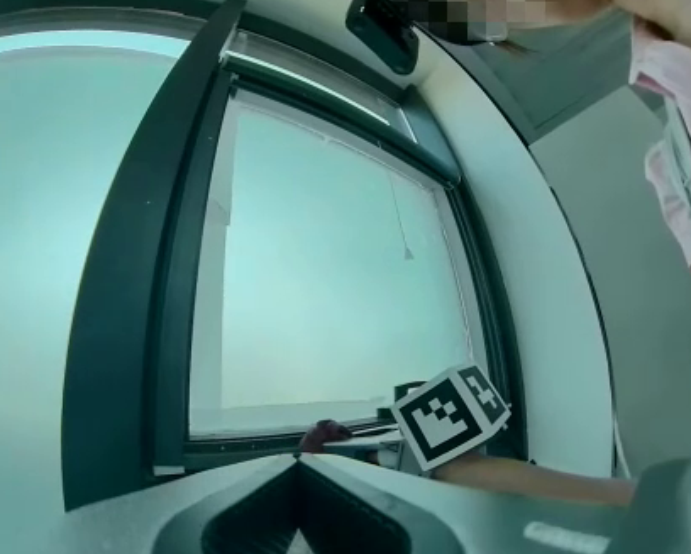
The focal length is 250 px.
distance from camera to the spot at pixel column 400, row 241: 71.9 cm
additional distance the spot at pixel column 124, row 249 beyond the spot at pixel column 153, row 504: 17.0 cm
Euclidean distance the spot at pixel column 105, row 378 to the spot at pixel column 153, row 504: 19.7 cm
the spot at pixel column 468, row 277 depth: 82.7 cm
